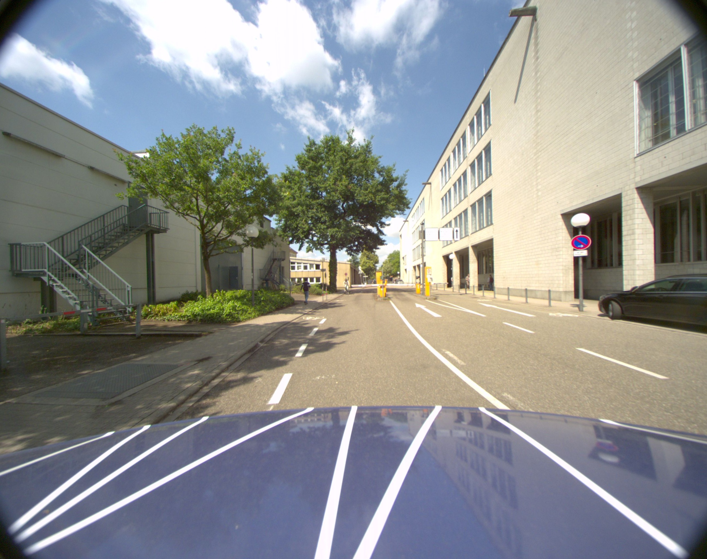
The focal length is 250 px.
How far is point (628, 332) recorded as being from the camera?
23.9ft

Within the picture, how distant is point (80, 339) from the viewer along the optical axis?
689cm

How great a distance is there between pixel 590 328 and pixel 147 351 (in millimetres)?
12542

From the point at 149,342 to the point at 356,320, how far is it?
6505 mm

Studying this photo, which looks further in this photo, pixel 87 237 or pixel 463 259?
pixel 463 259

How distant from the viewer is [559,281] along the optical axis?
13733 mm

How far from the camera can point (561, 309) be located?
38.2 ft

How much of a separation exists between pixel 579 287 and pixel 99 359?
21988 mm

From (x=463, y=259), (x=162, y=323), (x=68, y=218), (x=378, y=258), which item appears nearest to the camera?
(x=162, y=323)

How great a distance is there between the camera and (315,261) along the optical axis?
48.5 meters

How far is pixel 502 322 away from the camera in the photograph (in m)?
8.98

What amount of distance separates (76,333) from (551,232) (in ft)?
69.5

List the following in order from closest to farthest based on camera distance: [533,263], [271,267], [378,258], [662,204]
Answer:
[662,204]
[533,263]
[271,267]
[378,258]

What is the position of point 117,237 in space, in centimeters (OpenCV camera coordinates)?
(-1105, -207, 1154)

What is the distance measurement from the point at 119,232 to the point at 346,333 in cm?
1216

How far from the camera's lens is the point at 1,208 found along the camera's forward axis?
795 centimetres

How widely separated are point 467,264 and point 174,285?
111 ft

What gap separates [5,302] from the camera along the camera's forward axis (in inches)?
317

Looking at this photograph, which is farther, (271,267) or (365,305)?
(271,267)

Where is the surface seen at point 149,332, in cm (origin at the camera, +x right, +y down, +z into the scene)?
(-651, 160, 786)

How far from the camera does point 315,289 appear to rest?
76.4 ft

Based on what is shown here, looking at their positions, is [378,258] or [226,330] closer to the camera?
[226,330]

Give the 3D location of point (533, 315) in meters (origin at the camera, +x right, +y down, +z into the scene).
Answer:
(7.69, 1.41, 10.67)
